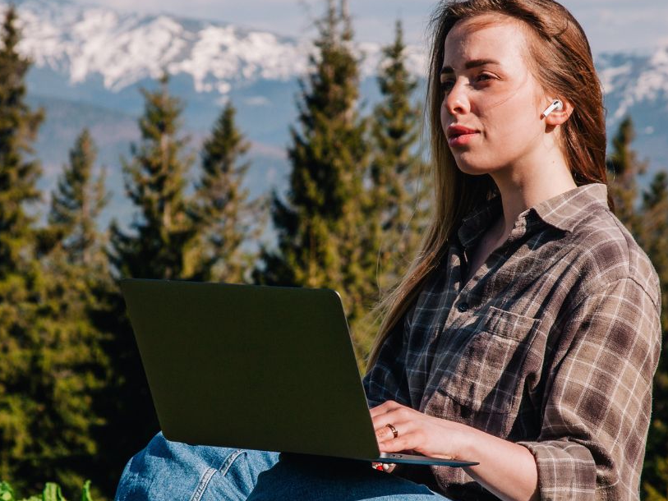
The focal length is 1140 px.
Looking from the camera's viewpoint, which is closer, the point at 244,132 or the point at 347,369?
the point at 347,369

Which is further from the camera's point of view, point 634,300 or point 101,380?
point 101,380

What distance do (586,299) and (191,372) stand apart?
994 mm

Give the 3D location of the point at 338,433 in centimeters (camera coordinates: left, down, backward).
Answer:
(-1, 41, -254)

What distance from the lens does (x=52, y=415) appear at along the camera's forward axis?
3574cm

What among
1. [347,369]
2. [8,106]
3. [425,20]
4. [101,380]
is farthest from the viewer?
[8,106]

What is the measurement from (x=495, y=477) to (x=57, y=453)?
32259mm

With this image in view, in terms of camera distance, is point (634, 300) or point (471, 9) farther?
point (471, 9)

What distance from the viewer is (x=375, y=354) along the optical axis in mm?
3640

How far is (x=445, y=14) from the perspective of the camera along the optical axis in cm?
364

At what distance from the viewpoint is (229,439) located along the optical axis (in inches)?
112

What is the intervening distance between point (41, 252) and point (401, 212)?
607 inches

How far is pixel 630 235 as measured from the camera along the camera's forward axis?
10.3 feet

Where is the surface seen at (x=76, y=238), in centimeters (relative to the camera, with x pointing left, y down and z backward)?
(1364, -63, -6040)

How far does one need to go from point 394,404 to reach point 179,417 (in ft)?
2.01

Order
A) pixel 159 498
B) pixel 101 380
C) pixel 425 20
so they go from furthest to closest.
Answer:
1. pixel 101 380
2. pixel 425 20
3. pixel 159 498

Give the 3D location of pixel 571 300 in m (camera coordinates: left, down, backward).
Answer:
(-0.60, 0.13, -2.90)

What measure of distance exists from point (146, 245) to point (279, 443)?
101 ft

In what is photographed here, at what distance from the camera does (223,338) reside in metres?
2.67

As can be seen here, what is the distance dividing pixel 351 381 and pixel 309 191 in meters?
35.2

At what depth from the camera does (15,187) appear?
126ft

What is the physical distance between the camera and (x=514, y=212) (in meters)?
3.45

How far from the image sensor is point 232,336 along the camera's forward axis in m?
2.65
